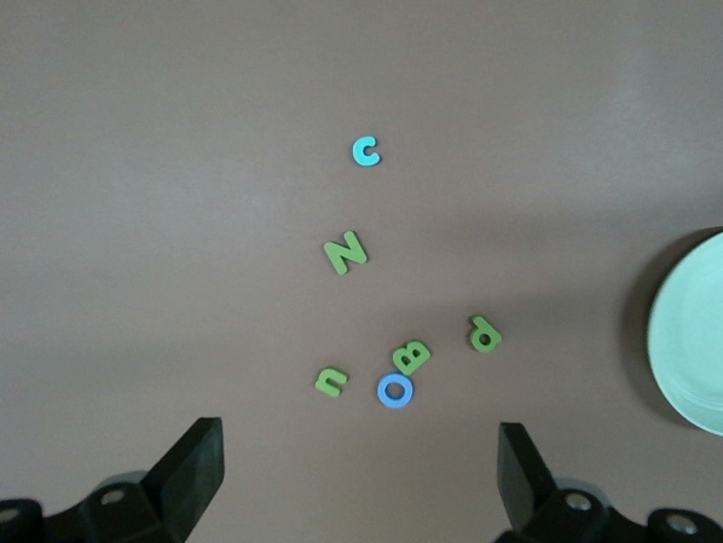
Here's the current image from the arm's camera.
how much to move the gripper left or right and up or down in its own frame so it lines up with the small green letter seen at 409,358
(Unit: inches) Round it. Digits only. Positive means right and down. [1, 2]
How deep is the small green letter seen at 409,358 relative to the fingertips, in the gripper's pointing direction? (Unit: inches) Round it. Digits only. 10
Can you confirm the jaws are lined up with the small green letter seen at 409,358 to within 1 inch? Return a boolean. False
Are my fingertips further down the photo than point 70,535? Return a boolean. False
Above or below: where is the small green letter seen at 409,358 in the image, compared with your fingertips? Above
